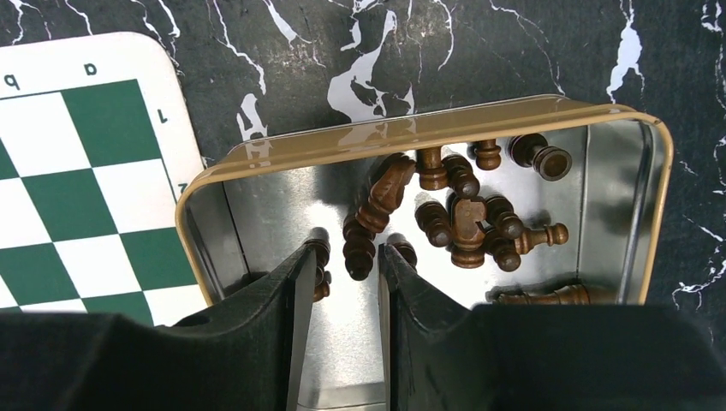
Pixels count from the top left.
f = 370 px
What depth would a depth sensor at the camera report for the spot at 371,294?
21.4 cm
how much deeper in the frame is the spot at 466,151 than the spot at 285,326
8.3 cm
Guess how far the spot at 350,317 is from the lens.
21.9 cm
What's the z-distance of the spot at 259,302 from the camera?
8.7 cm
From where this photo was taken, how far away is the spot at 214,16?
16.1 cm
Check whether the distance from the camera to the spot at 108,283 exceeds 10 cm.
yes
